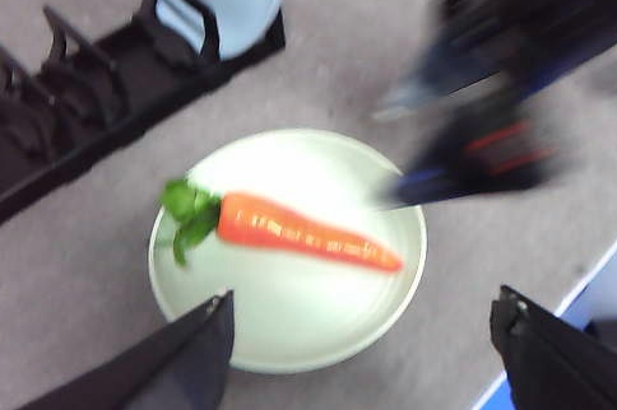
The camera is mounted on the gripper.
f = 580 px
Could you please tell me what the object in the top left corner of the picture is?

A black dish rack

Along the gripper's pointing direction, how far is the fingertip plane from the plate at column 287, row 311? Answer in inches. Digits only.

10

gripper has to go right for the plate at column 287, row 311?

no

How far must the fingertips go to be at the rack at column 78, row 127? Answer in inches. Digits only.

17

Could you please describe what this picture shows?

A toy-like orange carrot with a green top lies on a pale round plate on a grey surface, with a black rack at the upper left, a blurry dark object at the upper right and black gripper fingers at the lower edges.

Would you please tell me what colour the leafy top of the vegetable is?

Green

